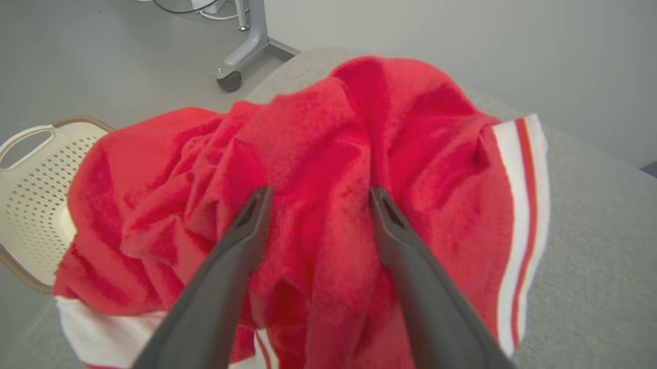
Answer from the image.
Checking: how far is the spot at pixel 109,53 from my camera right now, in millimeters? Number only. Answer: 839
The spot at pixel 270,57 is it farther from camera than the spot at pixel 93,276? (yes/no) Answer: Yes.
How far from the camera would you say the spot at pixel 145,150 is, in millimeters? Number only. Answer: 146
Give the depth of the spot at pixel 537,327 relative to the camera. Give it in millimeters. Number only. Answer: 153
Report the depth value at the spot at pixel 112,267. Give it in millimeters. Number only. Answer: 133
distance camera the spot at pixel 479,101
Give it in millimeters. Number only. Answer: 280
distance the spot at pixel 109,53 and the spot at pixel 479,101
Give it in millimeters. Number only. Answer: 1142
